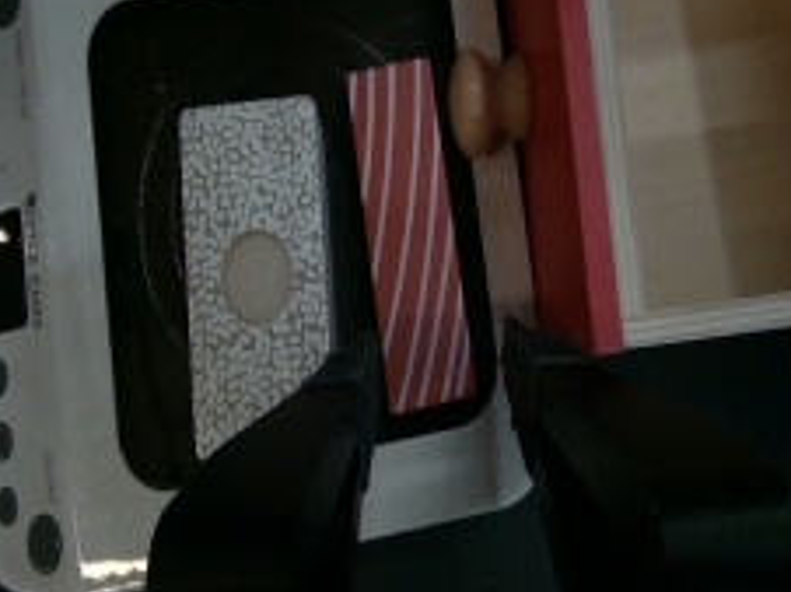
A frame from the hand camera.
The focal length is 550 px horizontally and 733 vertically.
Operator: how far between the white toy stove at pixel (89, 264) and the red-sided open wooden box at pixel (701, 106)
1: 21.3 cm 2: 12.1 cm 3: 37.6 cm 4: 66.4 cm
Robot: 1: 21.3 cm
Operator: I'd like to know the width of the flat red-and-white striped rectangular strip.
1: 10.1 cm 2: 2.5 cm 3: 5.0 cm
Robot: 2: 2.5 cm
Operator: Any idea how far the flat red-and-white striped rectangular strip at pixel (411, 236) is from the small round tan wooden knob at pixel (488, 96)?
1: 3.8 cm 2: 1.9 cm 3: 7.6 cm
Robot: 1: 3.8 cm
